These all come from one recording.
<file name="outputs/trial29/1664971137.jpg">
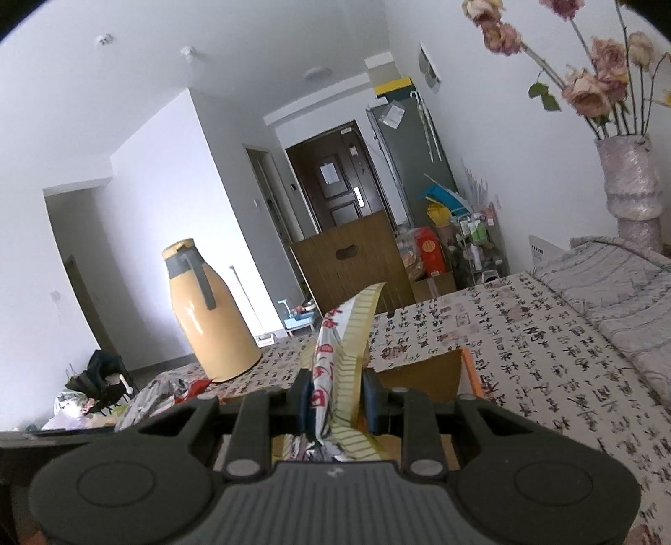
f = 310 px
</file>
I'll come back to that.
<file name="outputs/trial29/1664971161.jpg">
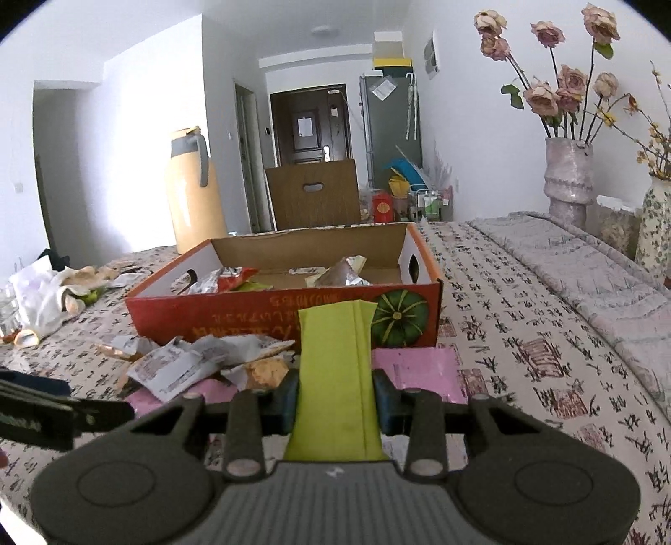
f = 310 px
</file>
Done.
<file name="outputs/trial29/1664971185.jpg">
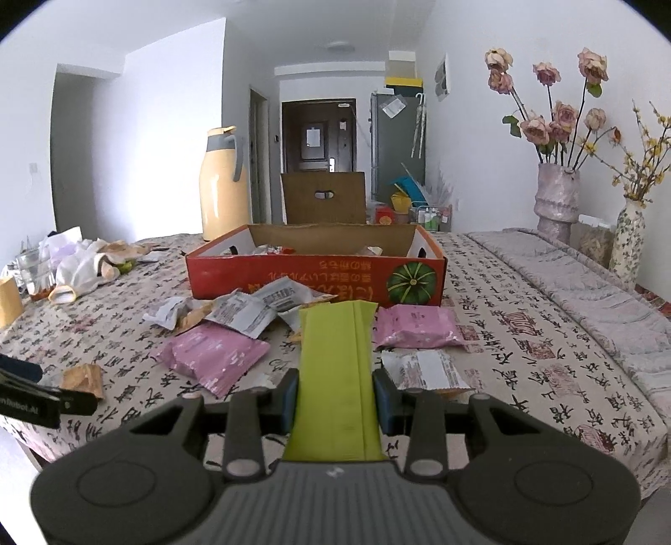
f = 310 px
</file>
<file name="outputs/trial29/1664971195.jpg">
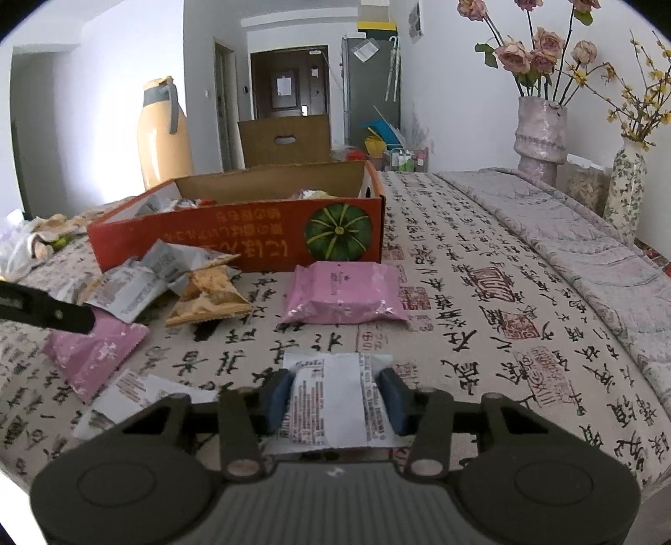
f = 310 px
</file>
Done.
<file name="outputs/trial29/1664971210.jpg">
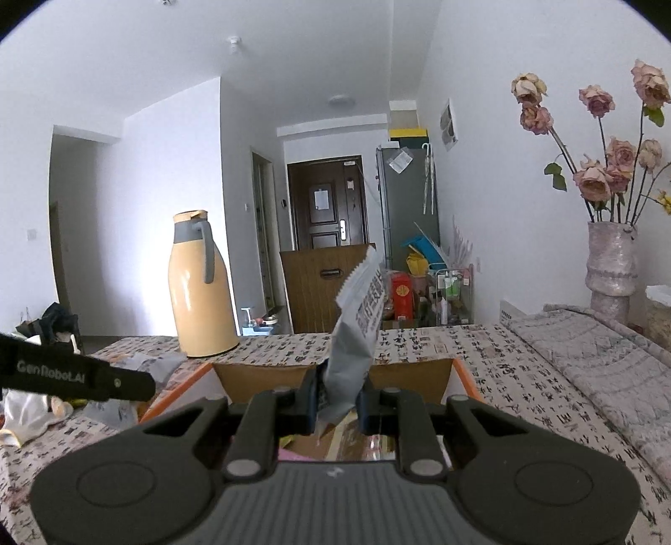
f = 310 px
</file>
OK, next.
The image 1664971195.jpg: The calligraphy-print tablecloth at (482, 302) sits 0.24 m from the camera.
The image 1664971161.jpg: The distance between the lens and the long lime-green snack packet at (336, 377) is 0.12 m.
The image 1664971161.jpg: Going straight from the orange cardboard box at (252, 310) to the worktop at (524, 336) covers 0.27 m.
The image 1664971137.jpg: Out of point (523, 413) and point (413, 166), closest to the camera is point (523, 413).
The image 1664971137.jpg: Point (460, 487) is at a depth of 0.05 m.
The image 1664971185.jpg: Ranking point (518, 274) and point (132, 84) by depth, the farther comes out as point (132, 84).
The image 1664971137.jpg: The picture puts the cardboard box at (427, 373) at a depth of 0.32 m.
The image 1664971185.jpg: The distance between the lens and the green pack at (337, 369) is 0.14 m.
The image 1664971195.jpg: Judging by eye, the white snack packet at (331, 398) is 0.12 m from the camera.
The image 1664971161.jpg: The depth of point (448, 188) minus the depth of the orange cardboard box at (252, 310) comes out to 1.78 m.
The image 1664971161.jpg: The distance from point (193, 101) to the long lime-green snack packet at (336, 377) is 3.19 m.
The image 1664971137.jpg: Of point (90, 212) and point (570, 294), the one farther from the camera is point (90, 212).
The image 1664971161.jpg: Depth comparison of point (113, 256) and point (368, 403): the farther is point (113, 256).
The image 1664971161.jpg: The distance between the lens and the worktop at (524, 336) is 0.28 m.
